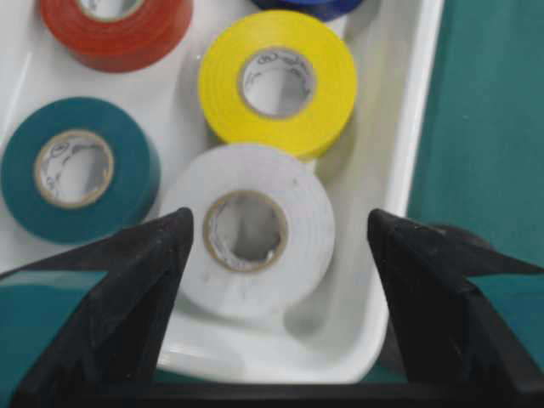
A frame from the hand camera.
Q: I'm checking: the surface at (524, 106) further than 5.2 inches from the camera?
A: Yes
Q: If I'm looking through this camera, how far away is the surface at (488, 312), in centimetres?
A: 7.9 centimetres
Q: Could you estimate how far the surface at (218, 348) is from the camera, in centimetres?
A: 20.6 centimetres
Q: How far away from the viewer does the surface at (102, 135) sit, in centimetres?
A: 24.8 centimetres
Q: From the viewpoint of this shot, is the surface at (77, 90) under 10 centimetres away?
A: No
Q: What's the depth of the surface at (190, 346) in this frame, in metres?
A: 0.206 metres
